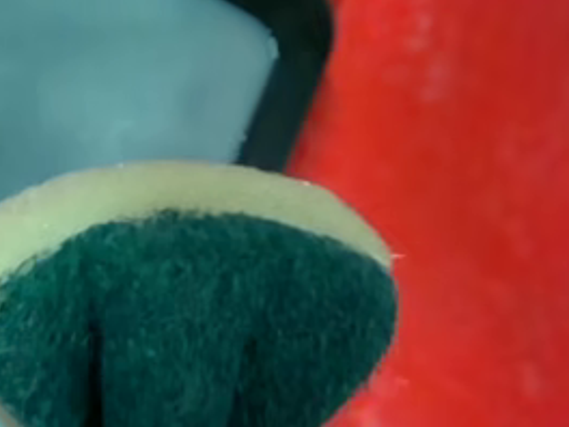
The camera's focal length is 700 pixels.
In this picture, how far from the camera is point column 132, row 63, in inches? 11.1 in
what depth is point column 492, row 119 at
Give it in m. 0.356 m
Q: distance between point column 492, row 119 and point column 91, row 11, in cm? 19.6 cm
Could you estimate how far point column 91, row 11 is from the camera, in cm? 27.6 cm
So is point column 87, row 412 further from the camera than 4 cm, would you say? Yes
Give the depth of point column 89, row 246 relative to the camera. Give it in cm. 7.1 cm
